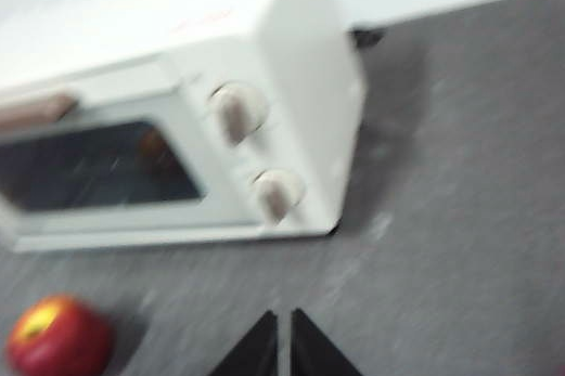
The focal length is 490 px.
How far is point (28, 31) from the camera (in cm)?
45.9
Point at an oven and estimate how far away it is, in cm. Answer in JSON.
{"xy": [159, 156], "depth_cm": 37.7}
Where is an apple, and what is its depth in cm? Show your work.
Location: (60, 342)
Endpoints: (19, 318), (101, 372)
Size in the image = sqrt((101 - 19)^2 + (372 - 318)^2) = 98 px
Actual size: about 7.5 cm
Distance = focal length * actual size / size in the image = 490 * 7.5 / 98 = 37.5 cm
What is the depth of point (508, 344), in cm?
30.6
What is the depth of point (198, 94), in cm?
31.8
